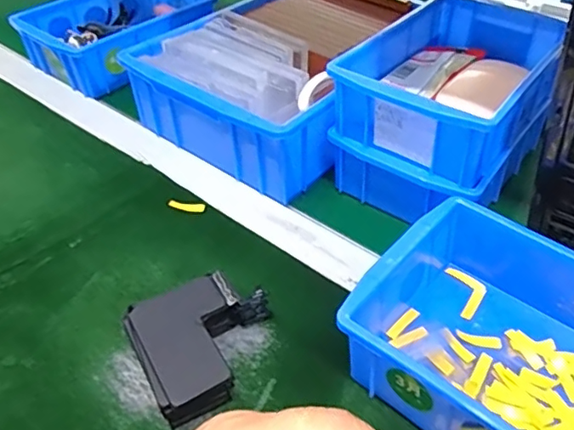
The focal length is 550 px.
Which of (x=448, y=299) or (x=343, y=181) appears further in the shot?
(x=343, y=181)

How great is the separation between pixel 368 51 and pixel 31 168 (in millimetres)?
324

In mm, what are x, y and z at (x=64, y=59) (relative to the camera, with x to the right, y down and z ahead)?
(-234, -166, 589)

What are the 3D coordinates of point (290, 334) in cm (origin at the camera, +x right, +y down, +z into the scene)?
(0.4, 7.8, 37.4)

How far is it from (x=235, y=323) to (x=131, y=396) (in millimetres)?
75

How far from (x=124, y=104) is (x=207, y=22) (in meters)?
0.146

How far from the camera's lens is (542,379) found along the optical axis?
32.9cm

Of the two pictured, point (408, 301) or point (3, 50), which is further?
point (3, 50)

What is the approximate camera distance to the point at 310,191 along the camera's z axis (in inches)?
19.39

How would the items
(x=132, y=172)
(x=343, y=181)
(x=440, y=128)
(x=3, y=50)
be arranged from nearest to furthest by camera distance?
(x=440, y=128) → (x=343, y=181) → (x=132, y=172) → (x=3, y=50)

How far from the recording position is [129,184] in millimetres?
493

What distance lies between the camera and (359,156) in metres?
0.431

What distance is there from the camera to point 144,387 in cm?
35.4

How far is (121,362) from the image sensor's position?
0.365 m

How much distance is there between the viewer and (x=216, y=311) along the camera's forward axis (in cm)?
35.4

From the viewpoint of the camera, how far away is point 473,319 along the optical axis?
364mm

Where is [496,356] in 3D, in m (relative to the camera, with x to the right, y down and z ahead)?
(0.131, 0.087, 0.341)

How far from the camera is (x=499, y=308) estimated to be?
0.368 m

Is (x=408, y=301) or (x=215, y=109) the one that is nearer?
(x=408, y=301)

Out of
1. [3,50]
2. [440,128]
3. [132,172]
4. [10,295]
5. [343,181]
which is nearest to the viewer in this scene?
[440,128]

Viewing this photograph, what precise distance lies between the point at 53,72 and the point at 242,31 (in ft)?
0.833

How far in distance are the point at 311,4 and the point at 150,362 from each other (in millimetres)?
432

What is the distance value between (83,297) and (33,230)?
85 millimetres
